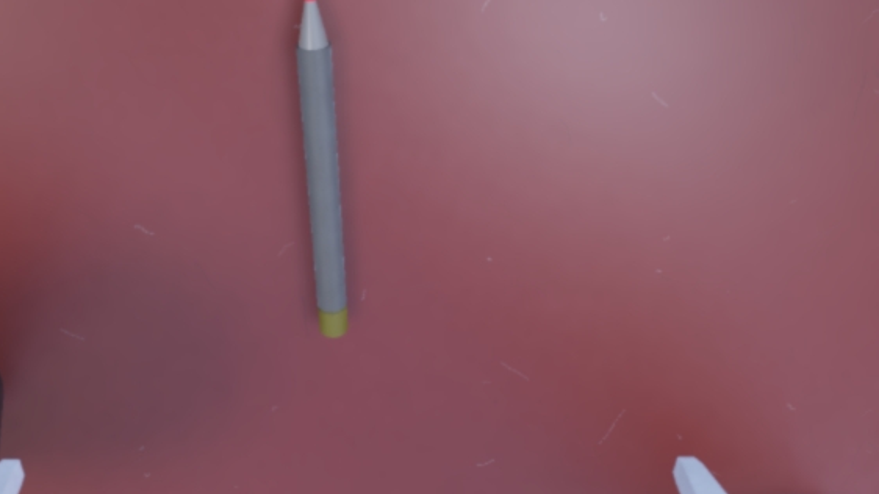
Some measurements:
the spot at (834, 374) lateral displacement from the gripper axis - right by 187 mm
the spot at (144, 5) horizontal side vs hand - left
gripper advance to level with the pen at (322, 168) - 105 mm
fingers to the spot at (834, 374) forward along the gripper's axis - 146 mm
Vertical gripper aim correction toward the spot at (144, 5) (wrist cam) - up
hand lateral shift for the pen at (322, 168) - left by 9 mm
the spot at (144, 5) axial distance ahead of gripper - 108 mm
